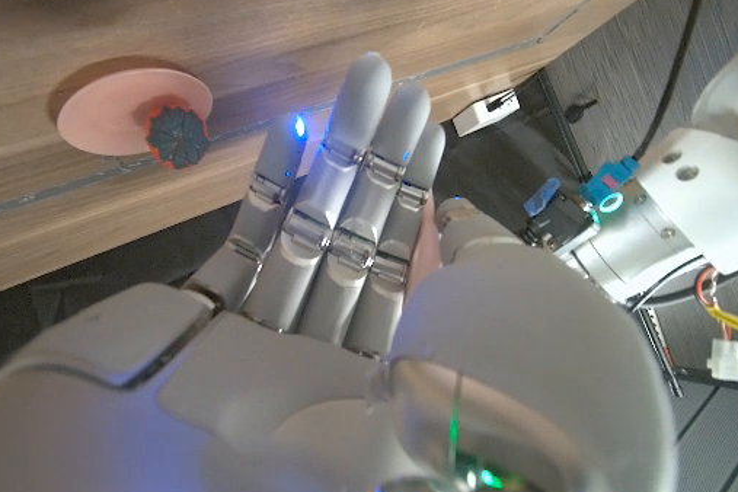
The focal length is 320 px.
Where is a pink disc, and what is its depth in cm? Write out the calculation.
Position in the image: (105, 112)
Endpoints: (68, 142), (194, 79)
Span in pixels = √((194 - 68)² + (142 - 79)²) = 141 px
True span ≈ 9.5 cm
Distance = focal length × true span / span in pixels = 320 × 9.5 / 141 = 21.6 cm
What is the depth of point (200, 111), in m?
0.26
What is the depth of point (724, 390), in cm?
145.1
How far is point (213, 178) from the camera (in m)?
0.44
